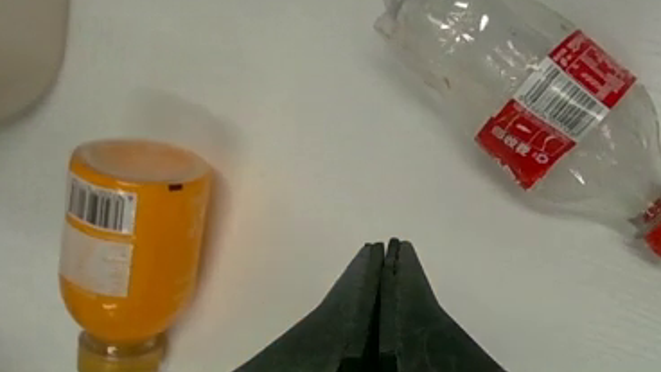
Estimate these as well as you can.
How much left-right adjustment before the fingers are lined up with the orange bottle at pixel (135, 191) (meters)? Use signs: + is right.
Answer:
-0.115
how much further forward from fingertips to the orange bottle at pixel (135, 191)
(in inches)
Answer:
4.3
